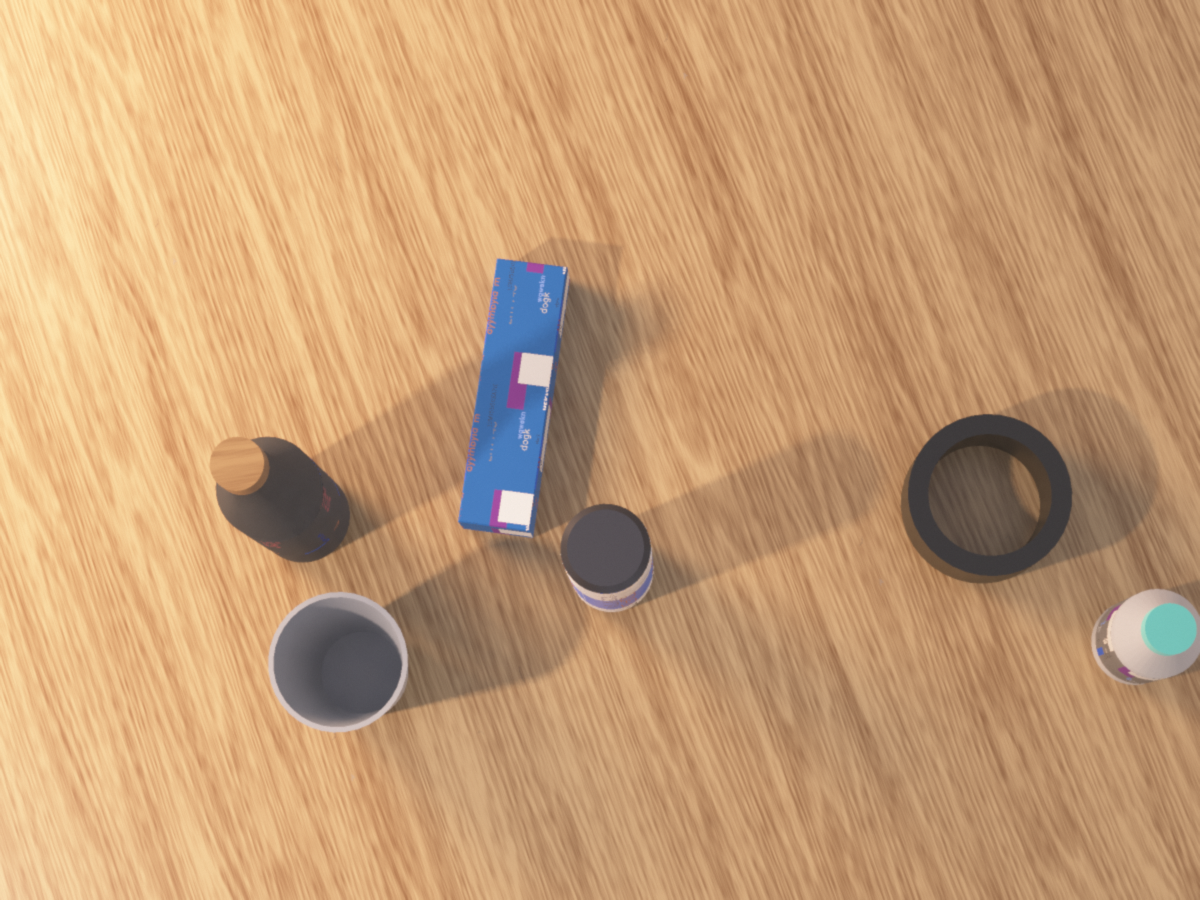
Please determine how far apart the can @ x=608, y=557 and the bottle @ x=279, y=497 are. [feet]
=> approx. 0.6 feet
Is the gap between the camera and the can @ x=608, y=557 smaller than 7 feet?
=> yep
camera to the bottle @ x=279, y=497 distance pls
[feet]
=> approx. 4.4 feet
